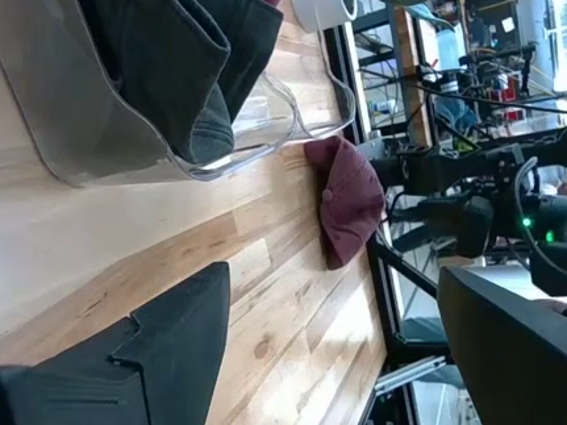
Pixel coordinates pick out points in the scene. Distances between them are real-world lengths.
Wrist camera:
Measure point column 24, row 259 to point column 551, row 57, straight line.
Around 516.0 cm, point to point.
At what distance from the camera does point column 471, row 392 appear?
Roughly 8.9 cm from the viewpoint.
Who's closer to the camera, point column 132, row 271 or point column 230, row 225?
Going with point column 132, row 271.
How far into the scene is point column 61, row 192, counting from the camera?
28.1 cm.
What's the camera's distance to point column 328, row 288?
Roughly 63.8 cm.
